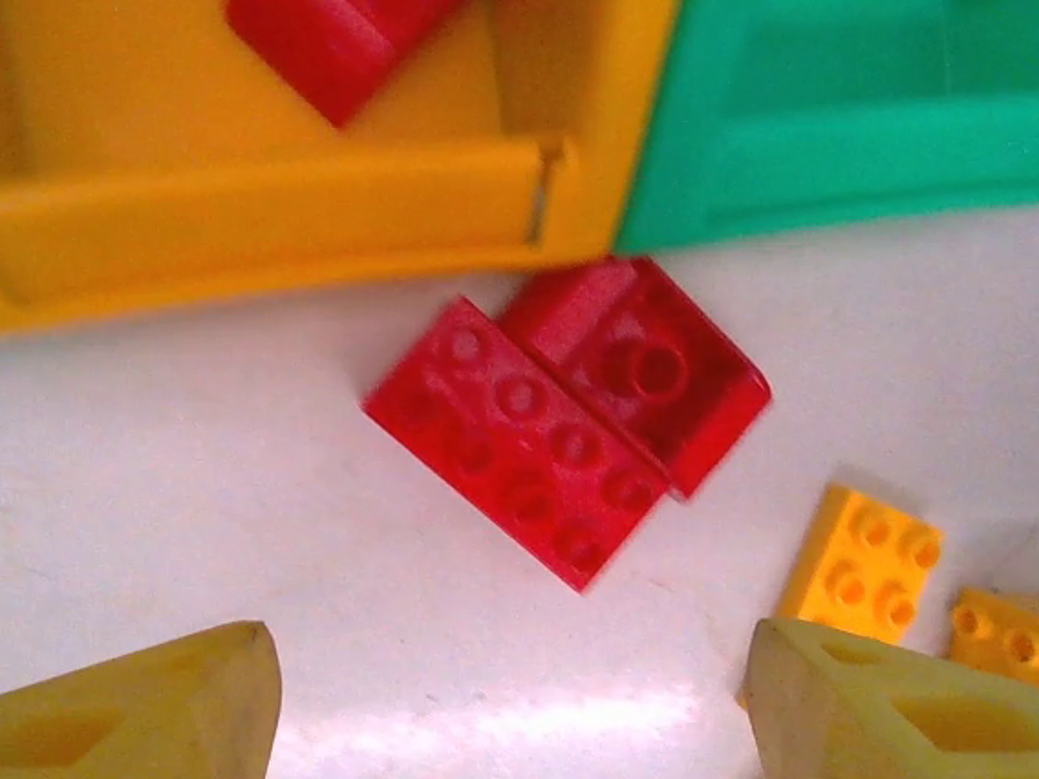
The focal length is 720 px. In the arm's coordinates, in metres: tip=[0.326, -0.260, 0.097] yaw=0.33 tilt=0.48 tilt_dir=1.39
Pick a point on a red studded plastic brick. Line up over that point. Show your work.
Red studded plastic brick: at (465, 401)
Spot straight below the gripper: (430, 528)
Gap right in the image ≈ 0.005 m
Gap up in the image ≈ 0.031 m
Image right, in the arm's axes = (cos(yaw), sin(yaw)) = (cos(0.33), sin(0.33)) = (0.946, 0.324)
Image up, in the arm's axes = (-sin(yaw), cos(yaw)) = (-0.324, 0.946)
Move = gap right × image right + gap up × image up = 0.005 × (0.946, 0.324) + 0.031 × (-0.324, 0.946) = (-0.005, 0.031) m
Goal = tip + move = (0.326, -0.260) + (-0.005, 0.031) = (0.321, -0.229) m
Length of the move = √((-0.005)² + 0.031²) = 0.031 m
Lined up already (within 0.02 m)? 0.031 ≥ 0.02, so no
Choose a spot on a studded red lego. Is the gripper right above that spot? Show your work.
Studded red lego: at (611, 326)
Spot straight below the gripper: (430, 528)
Gap right in the image ≈ 0.037 m
Gap up in the image ≈ 0.046 m
Image right, in the arm's axes = (cos(yaw), sin(yaw)) = (cos(0.33), sin(0.33)) = (0.946, 0.324)
Image up, in the arm's axes = (-sin(yaw), cos(yaw)) = (-0.324, 0.946)
Move = gap right × image right + gap up × image up = 0.037 × (0.946, 0.324) + 0.046 × (-0.324, 0.946) = (0.020, 0.056) m
Goal = tip + move = (0.326, -0.260) + (0.020, 0.056) = (0.346, -0.204) m
Length of the move = √(0.020² + 0.056²) = 0.059 m
Lined up (within 0.02 m)? 0.059 ≥ 0.02, so no
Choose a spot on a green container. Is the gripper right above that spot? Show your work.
Green container: at (842, 85)
Spot straight below the gripper: (430, 528)
Gap right in the image ≈ 0.106 m
Gap up in the image ≈ 0.108 m
Image right, in the arm's axes = (cos(yaw), sin(yaw)) = (cos(0.33), sin(0.33)) = (0.946, 0.324)
Image up, in the arm's axes = (-sin(yaw), cos(yaw)) = (-0.324, 0.946)
Move = gap right × image right + gap up × image up = 0.106 × (0.946, 0.324) + 0.108 × (-0.324, 0.946) = (0.065, 0.137) m
Goal = tip + move = (0.326, -0.260) + (0.065, 0.137) = (0.391, -0.123) m
Length of the move = √(0.065² + 0.137²) = 0.152 m
Lined up (within 0.02 m)? 0.152 ≥ 0.02, so no
